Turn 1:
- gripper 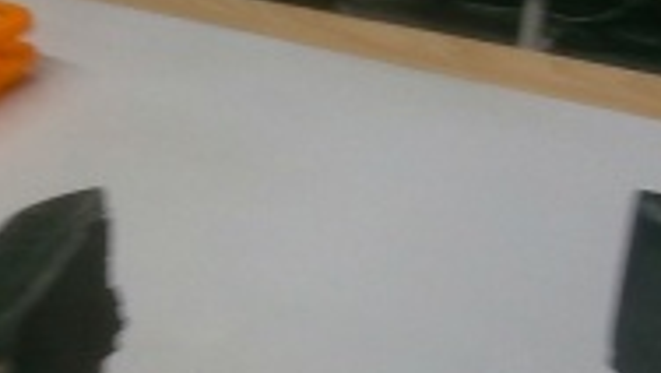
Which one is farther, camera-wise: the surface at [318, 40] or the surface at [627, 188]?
The surface at [318, 40]

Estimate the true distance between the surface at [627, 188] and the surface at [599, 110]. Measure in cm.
Around 7.7 cm

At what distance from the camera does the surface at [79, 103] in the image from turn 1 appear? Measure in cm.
Around 46.4 cm

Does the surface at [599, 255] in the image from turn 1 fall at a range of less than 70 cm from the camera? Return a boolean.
True

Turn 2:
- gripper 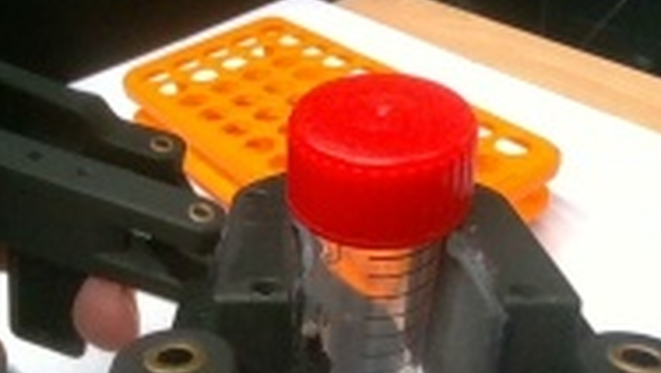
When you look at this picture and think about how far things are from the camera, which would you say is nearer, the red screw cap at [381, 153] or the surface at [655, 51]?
The red screw cap at [381, 153]

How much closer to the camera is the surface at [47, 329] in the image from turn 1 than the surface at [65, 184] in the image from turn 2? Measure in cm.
6.6 cm

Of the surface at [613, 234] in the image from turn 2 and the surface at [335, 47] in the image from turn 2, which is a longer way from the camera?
The surface at [335, 47] in the image from turn 2

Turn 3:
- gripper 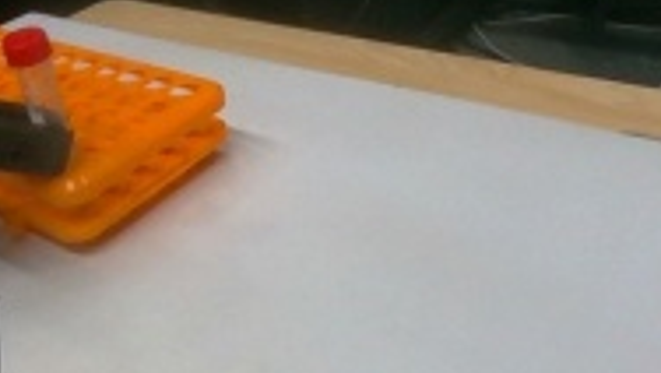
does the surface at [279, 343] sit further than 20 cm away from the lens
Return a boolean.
True

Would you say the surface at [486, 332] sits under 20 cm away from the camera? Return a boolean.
False

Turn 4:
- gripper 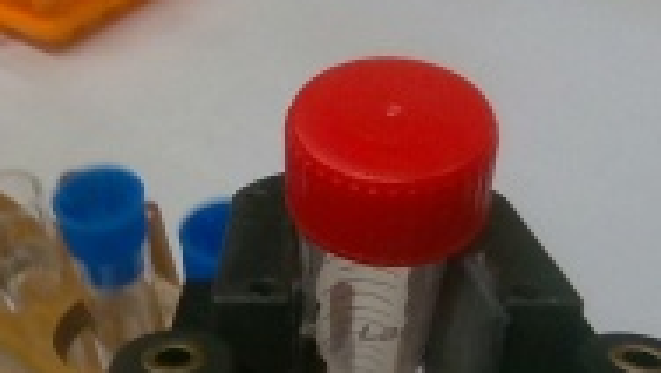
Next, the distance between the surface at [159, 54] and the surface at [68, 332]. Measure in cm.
Around 27.2 cm

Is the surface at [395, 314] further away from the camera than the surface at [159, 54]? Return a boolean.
False

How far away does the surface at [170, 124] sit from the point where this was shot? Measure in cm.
Around 35.9 cm

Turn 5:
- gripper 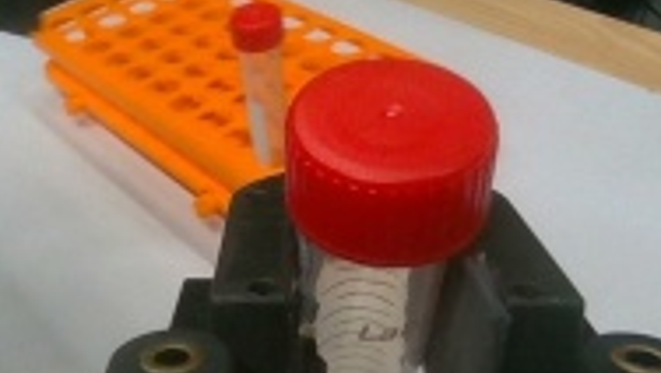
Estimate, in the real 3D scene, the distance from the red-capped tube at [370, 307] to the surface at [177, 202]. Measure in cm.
Around 32.0 cm

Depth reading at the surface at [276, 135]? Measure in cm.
Around 32.2 cm

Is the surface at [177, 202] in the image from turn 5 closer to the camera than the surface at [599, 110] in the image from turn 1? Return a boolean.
True

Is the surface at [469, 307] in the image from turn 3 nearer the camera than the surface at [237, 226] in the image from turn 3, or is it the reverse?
The surface at [469, 307] in the image from turn 3

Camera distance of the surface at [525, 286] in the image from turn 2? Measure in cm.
Around 7.2 cm

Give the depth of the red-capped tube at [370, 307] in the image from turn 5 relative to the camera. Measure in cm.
Around 8.3 cm

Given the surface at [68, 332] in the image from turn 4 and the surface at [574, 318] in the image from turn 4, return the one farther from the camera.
The surface at [68, 332] in the image from turn 4

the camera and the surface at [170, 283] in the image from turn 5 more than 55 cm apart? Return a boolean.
False

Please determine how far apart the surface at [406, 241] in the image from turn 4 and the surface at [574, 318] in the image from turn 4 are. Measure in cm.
Around 1.8 cm

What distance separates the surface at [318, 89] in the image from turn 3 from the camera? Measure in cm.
Around 52.4 cm

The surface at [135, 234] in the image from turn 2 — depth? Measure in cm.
Around 14.6 cm

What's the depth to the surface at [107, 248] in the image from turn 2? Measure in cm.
Around 14.7 cm

